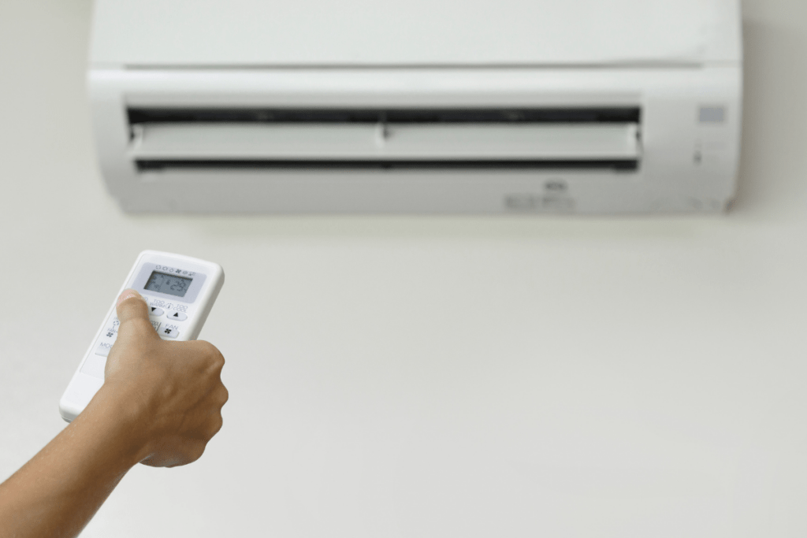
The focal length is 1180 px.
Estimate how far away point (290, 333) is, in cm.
140.1
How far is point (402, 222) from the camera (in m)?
1.495
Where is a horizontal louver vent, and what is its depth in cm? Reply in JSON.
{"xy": [382, 139], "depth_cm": 142.2}
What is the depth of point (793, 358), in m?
1.352
